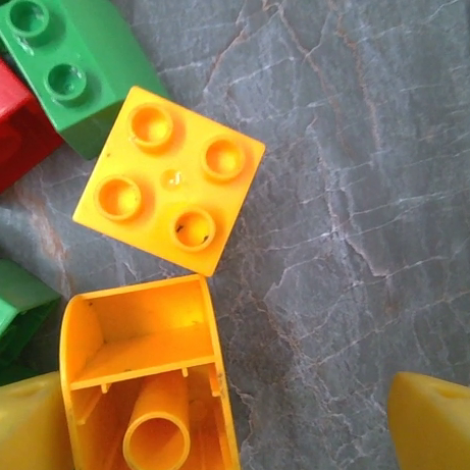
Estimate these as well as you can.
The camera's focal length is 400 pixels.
Q1. After img = np.fliplr(img), which side of the orange lego seen at x=165, y=193 is the green brick seen at x=76, y=53 on, right or left?
(A) right
(B) left
A1. A

Q2. When the wrist drifts left in the image from above the green brick seen at x=76, y=53, is it going away from or toward the orange lego seen at x=165, y=193?
(A) toward
(B) away from
A2. B

